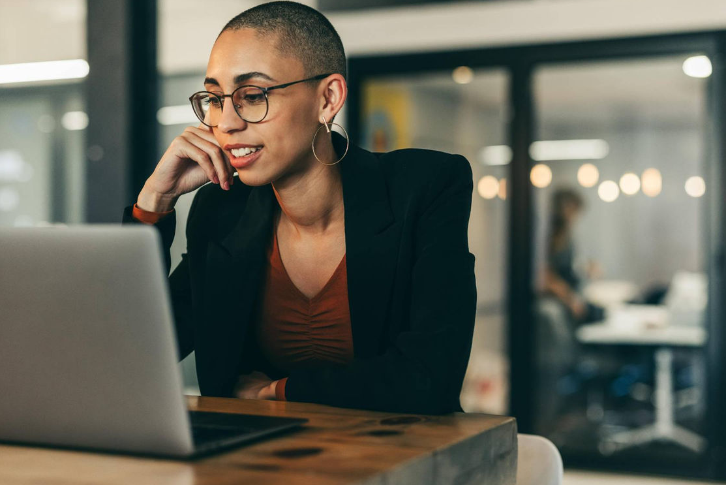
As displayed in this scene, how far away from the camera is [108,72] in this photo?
2949 millimetres

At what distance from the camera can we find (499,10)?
5.05 m

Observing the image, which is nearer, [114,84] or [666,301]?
[114,84]

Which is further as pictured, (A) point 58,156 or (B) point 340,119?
(B) point 340,119

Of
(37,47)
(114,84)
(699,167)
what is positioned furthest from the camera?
(699,167)

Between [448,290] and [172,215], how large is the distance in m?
0.58

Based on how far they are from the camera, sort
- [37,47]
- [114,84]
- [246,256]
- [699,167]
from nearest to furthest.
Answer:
[246,256]
[114,84]
[37,47]
[699,167]

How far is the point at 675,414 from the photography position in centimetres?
502

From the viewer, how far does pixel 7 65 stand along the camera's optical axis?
3.69 metres

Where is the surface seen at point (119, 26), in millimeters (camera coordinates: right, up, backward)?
(-797, 705, -2923)

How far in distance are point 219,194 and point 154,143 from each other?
1366mm

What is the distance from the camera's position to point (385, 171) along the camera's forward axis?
168 cm

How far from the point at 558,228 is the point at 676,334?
870mm

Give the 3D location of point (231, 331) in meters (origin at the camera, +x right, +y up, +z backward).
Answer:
(-0.23, -0.16, -1.56)

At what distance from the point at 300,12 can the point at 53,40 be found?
7.62 feet

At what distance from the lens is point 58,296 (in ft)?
2.91

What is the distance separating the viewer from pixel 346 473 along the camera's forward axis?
2.69ft

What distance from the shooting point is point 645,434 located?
5.08m

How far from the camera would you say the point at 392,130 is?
5.58 metres

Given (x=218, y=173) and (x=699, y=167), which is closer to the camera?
(x=218, y=173)

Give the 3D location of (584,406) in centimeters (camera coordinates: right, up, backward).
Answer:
(131, -97, -530)

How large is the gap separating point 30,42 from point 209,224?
2.36m

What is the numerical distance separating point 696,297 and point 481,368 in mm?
1367
